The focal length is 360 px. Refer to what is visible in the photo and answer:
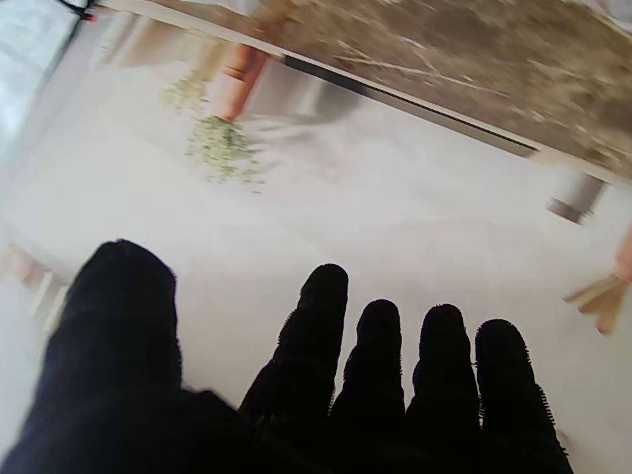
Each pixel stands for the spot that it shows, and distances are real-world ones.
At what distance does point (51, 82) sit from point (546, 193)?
131.5 centimetres

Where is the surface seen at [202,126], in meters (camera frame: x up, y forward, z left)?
(0.236, 0.793, 0.240)

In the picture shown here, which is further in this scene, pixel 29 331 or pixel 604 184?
pixel 29 331

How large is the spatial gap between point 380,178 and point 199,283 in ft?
1.398

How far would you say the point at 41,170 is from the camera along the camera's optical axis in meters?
1.032

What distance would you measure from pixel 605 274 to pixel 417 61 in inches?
14.59

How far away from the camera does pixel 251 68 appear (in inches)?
29.35

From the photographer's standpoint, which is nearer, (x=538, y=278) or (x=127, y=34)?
(x=538, y=278)

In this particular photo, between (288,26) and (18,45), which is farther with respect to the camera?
(18,45)

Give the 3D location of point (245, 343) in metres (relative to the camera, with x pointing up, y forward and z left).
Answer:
(-0.201, 0.683, 0.129)

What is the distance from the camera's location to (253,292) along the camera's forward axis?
69.9cm

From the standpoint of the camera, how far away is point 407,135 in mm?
607

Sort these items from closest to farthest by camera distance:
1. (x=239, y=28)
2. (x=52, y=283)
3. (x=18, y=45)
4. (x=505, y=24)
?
(x=505, y=24)
(x=239, y=28)
(x=52, y=283)
(x=18, y=45)

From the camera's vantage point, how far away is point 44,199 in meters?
1.003

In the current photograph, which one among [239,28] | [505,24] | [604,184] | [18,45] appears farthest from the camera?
[18,45]

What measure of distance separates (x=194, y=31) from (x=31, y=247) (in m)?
0.697

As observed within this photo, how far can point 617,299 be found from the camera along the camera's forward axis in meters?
0.436

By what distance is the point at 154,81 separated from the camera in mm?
891

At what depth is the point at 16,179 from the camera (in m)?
1.075

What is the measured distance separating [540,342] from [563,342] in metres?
0.028

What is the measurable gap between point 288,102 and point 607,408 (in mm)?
693

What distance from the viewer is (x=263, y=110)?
72.5 cm

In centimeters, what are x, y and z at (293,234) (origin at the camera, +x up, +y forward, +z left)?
(0.4, 68.0, 3.9)
